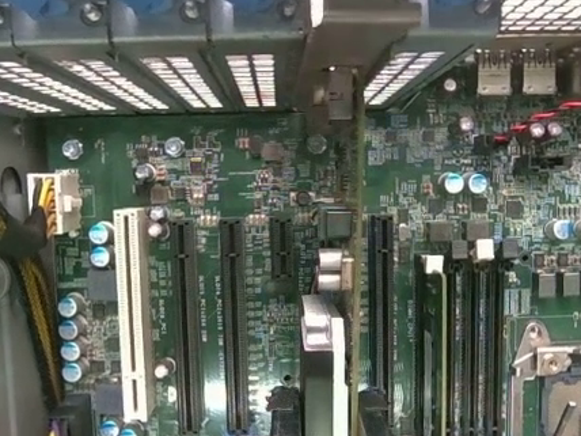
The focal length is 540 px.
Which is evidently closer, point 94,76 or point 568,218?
point 94,76

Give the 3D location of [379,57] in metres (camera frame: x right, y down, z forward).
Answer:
(0.022, -0.039, 0.131)

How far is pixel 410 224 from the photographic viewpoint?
0.737 ft

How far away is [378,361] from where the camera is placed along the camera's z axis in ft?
0.738

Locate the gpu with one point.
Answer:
(325, 352)

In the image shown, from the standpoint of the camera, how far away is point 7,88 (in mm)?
156

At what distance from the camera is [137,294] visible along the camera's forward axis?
0.214m

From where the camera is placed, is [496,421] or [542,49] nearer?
[542,49]

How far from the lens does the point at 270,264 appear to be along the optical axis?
222 millimetres

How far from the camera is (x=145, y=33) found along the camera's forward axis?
11.3 centimetres

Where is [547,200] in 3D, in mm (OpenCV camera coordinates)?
(109, -8, 225)

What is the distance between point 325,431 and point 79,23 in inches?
4.32

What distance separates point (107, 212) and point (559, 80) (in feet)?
0.621

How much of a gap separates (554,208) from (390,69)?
0.120 meters

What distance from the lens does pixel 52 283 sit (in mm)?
220

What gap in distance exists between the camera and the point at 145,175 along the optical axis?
8.60 inches

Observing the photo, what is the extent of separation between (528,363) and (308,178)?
124 millimetres

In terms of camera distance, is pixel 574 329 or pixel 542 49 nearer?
pixel 542 49
